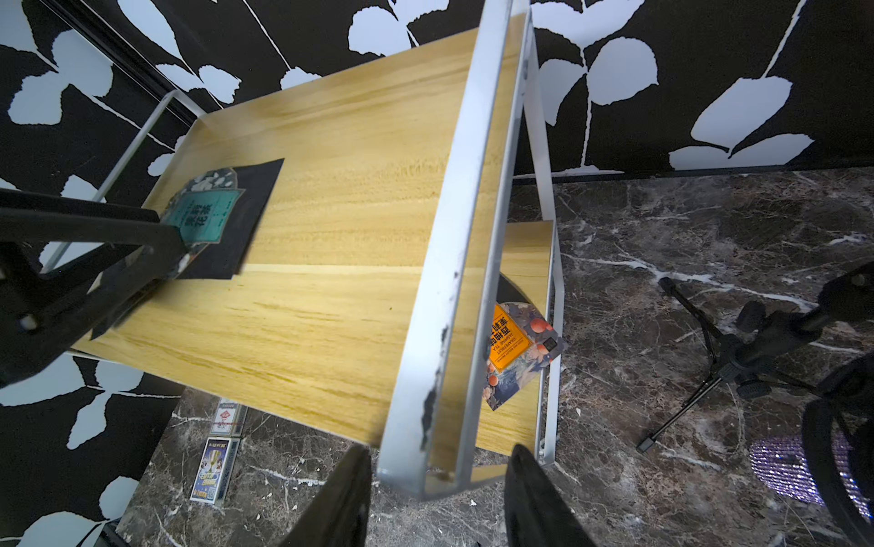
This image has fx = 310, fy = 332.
the small tripod at (742, 361) depth value - 265 mm.
L/R offset from the jaws to the small tripod at (742, 361) - Right: 267 mm.
